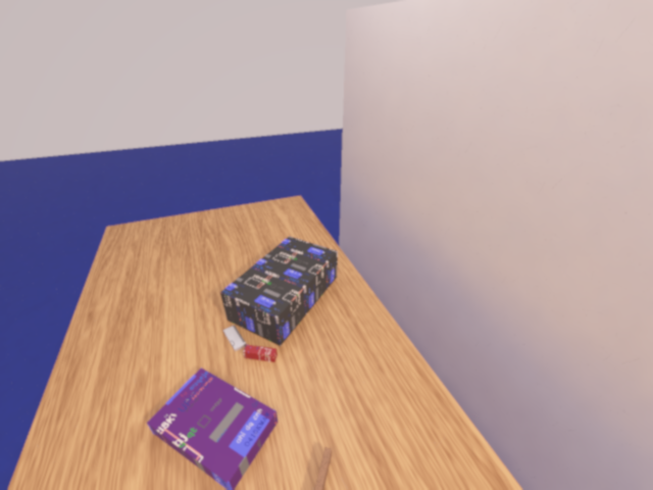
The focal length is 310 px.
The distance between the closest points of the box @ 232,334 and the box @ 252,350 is 1.2 centimetres.
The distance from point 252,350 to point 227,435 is 14.3 centimetres.
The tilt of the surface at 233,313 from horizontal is 90°.
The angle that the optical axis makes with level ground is 34°.
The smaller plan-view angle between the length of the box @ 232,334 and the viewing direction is 36°.
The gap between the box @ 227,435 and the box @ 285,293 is 11.1 centimetres.
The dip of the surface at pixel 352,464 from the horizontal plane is 0°.
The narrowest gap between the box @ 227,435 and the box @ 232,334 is 6.4 centimetres.
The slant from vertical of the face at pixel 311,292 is 0°.
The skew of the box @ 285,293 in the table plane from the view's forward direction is 29°.
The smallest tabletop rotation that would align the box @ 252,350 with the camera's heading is 81°.
